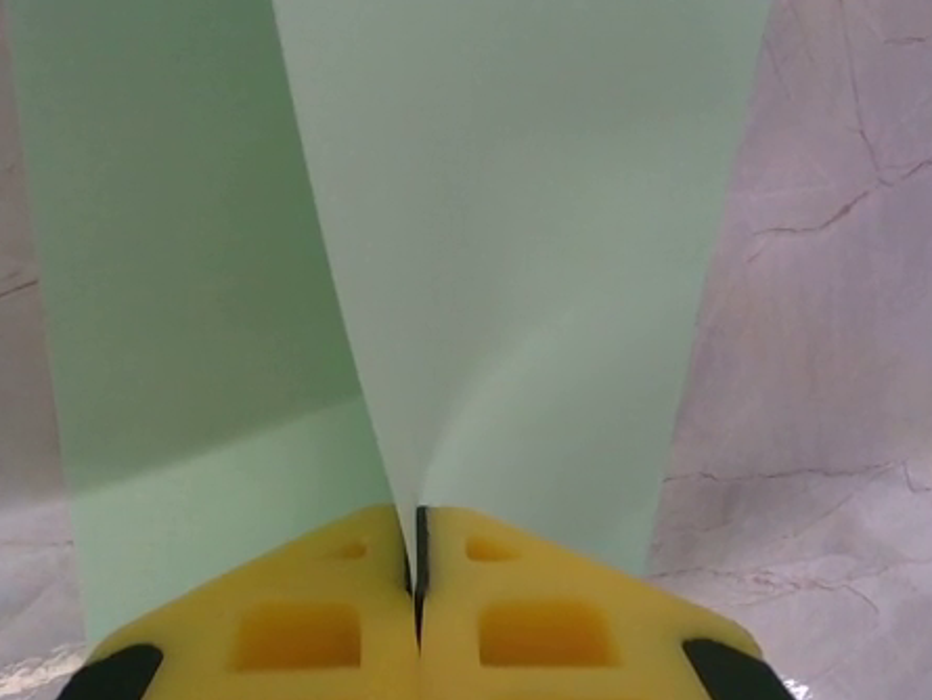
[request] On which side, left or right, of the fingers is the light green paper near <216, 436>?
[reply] Left.
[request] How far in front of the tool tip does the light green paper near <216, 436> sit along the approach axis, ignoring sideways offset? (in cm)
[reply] 1.5 cm.
